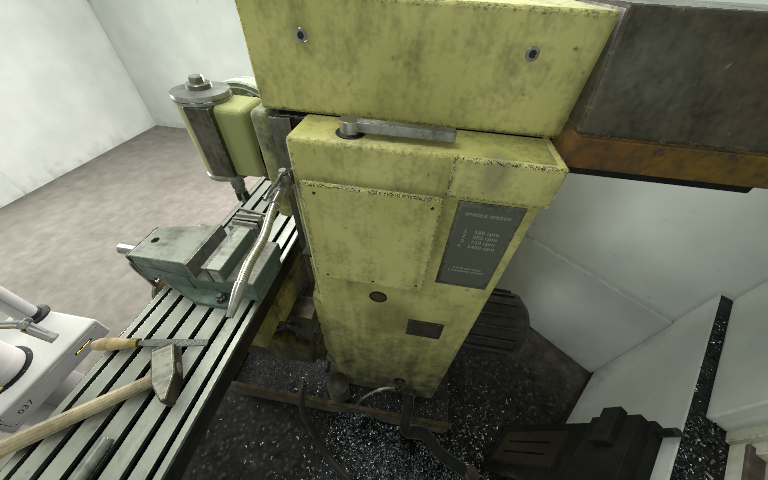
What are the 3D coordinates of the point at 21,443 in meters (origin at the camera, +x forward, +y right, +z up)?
(0.553, -0.742, -0.417)

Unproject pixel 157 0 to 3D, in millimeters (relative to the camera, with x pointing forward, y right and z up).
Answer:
(2867, -2403, 2541)

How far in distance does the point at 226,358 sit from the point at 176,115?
4447 mm

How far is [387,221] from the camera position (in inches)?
23.36

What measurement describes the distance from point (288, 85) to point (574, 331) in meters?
1.966

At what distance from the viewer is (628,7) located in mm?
387

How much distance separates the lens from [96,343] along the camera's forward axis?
69.4 cm

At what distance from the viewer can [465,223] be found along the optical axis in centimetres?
57.9

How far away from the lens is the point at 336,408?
1.424 metres

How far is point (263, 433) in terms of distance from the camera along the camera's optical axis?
1422mm

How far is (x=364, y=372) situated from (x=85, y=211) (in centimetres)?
315.7

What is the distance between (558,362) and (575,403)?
0.817ft

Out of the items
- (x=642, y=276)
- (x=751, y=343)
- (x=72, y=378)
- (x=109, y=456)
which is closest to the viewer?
(x=109, y=456)

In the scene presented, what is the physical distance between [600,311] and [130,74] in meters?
5.483

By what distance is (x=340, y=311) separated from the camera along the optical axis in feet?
3.084

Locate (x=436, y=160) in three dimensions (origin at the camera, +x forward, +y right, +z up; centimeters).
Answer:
(49.3, 9.6, 14.5)

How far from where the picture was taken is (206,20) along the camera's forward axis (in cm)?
292.3

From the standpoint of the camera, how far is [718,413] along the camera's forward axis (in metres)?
0.749

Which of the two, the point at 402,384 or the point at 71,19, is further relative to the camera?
the point at 71,19

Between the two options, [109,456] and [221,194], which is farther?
[221,194]

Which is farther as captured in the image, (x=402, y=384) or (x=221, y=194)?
(x=221, y=194)

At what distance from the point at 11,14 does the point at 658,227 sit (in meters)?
5.146

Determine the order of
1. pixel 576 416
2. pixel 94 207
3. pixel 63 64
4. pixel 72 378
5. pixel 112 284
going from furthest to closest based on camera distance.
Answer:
1. pixel 63 64
2. pixel 94 207
3. pixel 112 284
4. pixel 576 416
5. pixel 72 378
